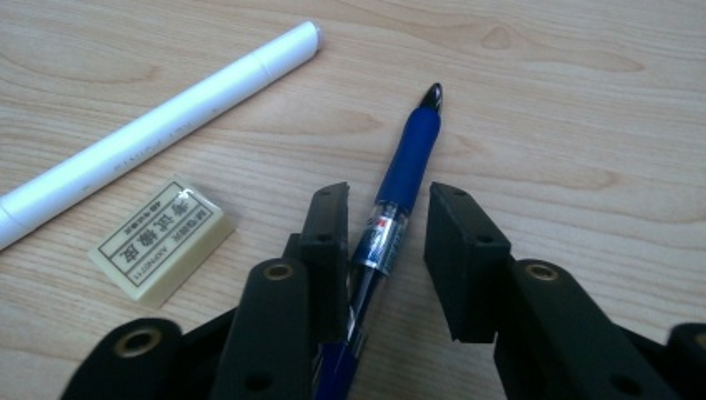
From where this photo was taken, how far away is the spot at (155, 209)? 103 millimeters
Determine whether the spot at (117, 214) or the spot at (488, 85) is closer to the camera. The spot at (117, 214)
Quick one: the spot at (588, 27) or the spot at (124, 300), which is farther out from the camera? The spot at (588, 27)
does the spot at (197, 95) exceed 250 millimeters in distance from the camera No
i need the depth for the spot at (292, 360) 50 millimeters
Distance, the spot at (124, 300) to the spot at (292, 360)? 80 millimeters
